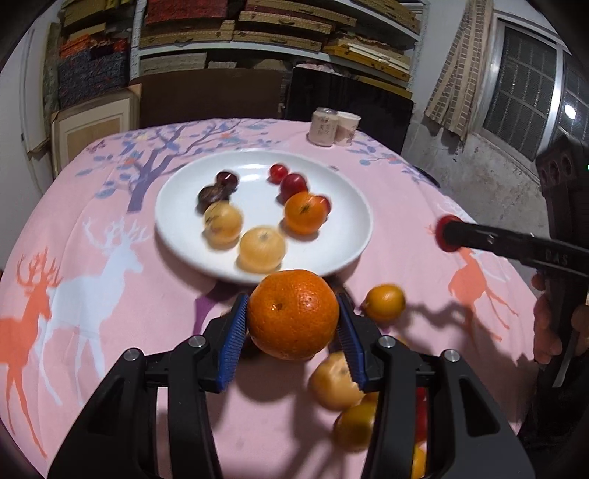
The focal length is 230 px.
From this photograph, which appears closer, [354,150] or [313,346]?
[313,346]

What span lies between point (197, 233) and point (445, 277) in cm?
31.8

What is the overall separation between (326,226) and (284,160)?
14.5cm

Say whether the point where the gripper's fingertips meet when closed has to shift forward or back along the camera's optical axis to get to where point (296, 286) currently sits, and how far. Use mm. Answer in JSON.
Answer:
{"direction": "back", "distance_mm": 28}

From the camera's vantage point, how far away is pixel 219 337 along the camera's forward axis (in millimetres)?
80

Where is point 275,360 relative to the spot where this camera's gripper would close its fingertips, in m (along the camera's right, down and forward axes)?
(-0.012, 0.057, 0.029)

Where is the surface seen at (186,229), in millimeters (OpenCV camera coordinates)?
(-114, -15, 227)

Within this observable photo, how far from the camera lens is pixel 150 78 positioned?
0.810 meters

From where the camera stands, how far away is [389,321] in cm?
20.1

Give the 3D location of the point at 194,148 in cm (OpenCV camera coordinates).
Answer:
(-20.0, -19.5, 40.9)

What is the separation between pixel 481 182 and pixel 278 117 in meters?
1.385

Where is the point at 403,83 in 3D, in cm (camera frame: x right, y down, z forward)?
(86.5, -123.1, 126.9)

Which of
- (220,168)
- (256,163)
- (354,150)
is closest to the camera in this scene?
(220,168)

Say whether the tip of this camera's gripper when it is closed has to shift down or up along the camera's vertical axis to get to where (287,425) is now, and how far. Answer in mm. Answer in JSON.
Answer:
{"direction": "down", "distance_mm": 94}

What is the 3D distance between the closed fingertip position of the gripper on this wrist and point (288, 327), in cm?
3.7

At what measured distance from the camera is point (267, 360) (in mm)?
158

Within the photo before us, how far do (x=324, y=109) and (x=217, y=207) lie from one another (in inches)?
16.63

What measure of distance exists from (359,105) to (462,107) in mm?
706

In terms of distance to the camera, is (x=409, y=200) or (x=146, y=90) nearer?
(x=409, y=200)

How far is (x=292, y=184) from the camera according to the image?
276 millimetres

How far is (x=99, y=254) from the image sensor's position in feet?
0.604

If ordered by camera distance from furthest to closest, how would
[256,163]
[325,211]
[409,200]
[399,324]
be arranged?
[409,200], [256,163], [325,211], [399,324]

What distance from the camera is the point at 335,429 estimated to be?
122mm

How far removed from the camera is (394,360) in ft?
0.212

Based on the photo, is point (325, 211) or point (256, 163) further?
point (256, 163)

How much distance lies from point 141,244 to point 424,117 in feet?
6.236

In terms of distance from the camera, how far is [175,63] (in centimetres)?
84.6
